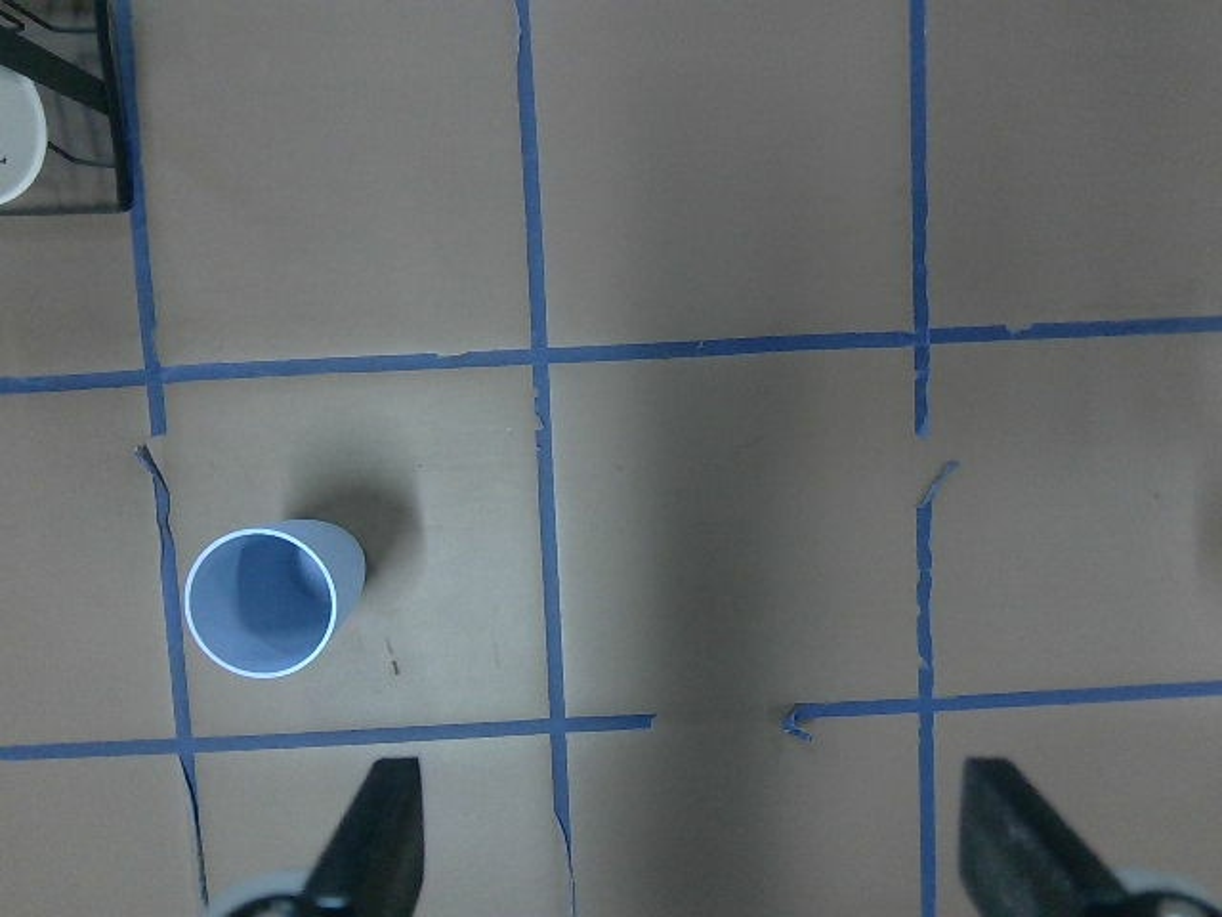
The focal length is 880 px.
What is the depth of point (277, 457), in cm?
55.8
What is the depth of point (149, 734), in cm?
57.2
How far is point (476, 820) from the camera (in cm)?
58.1
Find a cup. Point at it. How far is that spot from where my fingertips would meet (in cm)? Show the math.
Where the fingertips would meet: at (684, 778), depth ≈ 16.0 cm
Cup: at (273, 587), depth ≈ 54.9 cm
Forward = object depth - fingertip depth = 54.9 - 16.0 = 38.9 cm
Right of the fingertips ≈ -22.6 cm
Down from the fingertips ≈ 2.3 cm
Straight-line distance = √(forward² + right² + down²) = √(38.9² + (-22.6)² + 2.3²) = 45.0 cm
